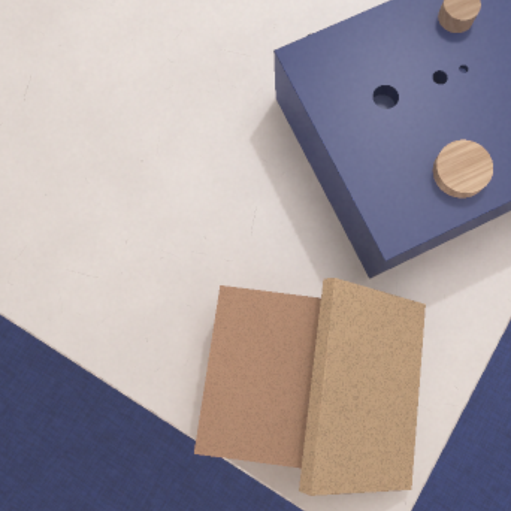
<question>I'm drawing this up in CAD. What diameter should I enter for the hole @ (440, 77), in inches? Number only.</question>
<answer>0.5</answer>
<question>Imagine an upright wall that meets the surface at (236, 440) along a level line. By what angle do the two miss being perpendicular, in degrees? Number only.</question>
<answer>0</answer>
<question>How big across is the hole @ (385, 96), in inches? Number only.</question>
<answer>0.8</answer>
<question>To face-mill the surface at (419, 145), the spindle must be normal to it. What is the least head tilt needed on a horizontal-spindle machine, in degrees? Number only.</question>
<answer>90</answer>
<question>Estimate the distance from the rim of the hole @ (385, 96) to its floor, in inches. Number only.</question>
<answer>0.6</answer>
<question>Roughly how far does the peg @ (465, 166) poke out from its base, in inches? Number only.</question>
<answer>0.4</answer>
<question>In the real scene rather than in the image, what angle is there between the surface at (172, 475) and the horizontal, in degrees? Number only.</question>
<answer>0</answer>
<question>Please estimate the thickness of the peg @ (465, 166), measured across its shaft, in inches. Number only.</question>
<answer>1.7</answer>
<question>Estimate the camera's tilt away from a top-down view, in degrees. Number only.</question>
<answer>13</answer>
